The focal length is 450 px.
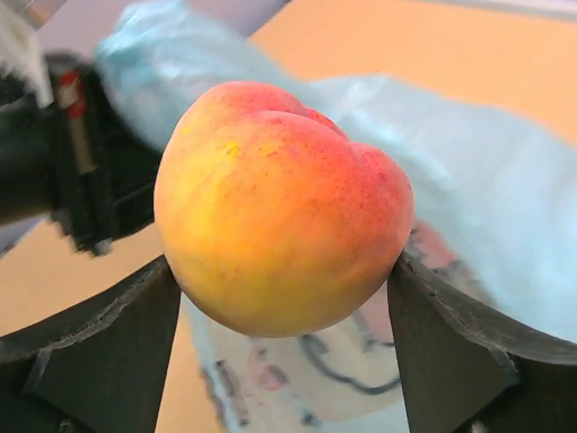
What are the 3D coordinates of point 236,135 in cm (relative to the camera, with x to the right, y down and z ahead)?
(-1.3, -2.0, 11.1)

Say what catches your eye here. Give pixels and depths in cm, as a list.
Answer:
- peach (282, 207): 10.5 cm

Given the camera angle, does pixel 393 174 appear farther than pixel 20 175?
No

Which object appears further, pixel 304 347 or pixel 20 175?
pixel 304 347

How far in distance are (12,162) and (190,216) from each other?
13.8cm

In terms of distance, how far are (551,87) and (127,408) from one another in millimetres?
500

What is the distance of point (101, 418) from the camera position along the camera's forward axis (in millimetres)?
87

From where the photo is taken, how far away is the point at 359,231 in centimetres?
11.1

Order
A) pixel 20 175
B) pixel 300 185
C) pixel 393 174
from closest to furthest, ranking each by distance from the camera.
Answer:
1. pixel 300 185
2. pixel 393 174
3. pixel 20 175

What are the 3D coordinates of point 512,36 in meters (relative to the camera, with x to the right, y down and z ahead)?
(0.267, -0.215, 0.517)

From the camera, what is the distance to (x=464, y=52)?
0.526 meters

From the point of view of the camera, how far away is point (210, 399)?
14.84 inches

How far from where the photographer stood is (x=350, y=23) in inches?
25.31

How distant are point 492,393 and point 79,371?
0.222 feet

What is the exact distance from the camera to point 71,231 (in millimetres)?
231

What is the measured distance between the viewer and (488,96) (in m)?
0.470

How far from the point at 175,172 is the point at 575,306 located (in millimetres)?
326

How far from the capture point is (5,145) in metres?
0.199
